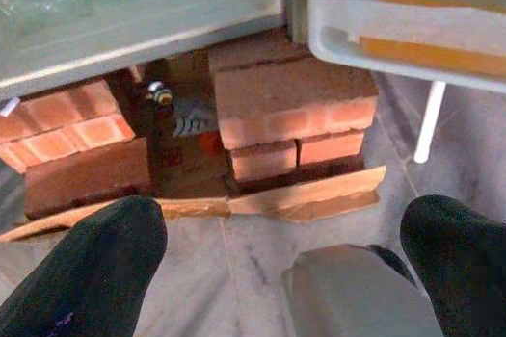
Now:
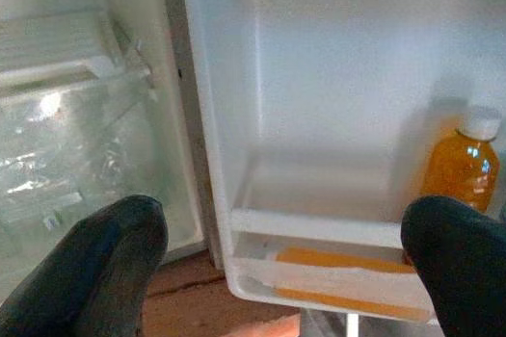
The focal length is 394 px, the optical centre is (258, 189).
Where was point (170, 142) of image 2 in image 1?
out of view
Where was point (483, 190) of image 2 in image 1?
out of view
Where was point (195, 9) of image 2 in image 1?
out of view
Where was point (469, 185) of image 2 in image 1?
out of view
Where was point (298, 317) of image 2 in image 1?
[374, 101]
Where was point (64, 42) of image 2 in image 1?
out of view
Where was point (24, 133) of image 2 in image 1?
out of view
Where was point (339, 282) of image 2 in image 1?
[440, 31]
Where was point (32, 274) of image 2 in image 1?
on the gripper
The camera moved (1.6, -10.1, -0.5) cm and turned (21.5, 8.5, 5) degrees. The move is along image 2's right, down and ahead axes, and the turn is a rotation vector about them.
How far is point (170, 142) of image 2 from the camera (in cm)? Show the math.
In image 1: out of view, so can't triangulate
Estimated depth: about 51.8 cm
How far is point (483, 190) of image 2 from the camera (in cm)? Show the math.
In image 1: out of view, so can't triangulate
Estimated depth: about 34.0 cm
